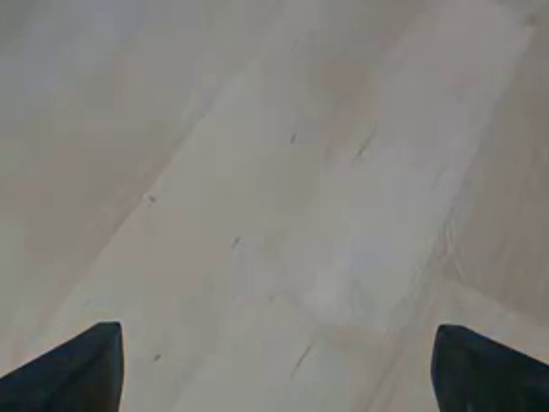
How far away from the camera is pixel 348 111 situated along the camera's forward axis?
23.2 centimetres

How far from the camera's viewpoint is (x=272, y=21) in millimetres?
254

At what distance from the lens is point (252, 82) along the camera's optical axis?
23.6cm

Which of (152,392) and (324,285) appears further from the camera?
(324,285)

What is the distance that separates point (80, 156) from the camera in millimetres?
214

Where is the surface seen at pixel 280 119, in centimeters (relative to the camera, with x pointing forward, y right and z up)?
(22.8, 0.1, 3.2)

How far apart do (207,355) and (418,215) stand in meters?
0.087

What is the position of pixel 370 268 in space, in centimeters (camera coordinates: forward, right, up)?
(19.9, 3.1, -2.1)

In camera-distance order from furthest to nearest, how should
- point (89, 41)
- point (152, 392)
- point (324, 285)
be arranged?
point (89, 41), point (324, 285), point (152, 392)

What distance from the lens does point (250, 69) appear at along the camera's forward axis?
240 millimetres

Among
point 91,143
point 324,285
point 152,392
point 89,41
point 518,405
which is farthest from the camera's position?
point 89,41

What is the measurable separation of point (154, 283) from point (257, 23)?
122 millimetres

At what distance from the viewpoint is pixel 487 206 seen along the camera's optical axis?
0.215 m

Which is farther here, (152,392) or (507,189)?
(507,189)

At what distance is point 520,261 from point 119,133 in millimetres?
146

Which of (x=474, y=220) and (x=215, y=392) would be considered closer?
(x=215, y=392)

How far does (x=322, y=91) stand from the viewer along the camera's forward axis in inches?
9.30

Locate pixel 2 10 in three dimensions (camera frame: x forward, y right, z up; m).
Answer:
(0.249, -0.116, 0.084)

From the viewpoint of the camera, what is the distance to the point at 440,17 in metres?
0.260

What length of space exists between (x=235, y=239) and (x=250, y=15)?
0.344 feet

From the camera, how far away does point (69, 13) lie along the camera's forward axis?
0.250 meters

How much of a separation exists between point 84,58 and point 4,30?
3.9 cm

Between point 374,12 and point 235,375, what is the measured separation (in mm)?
164
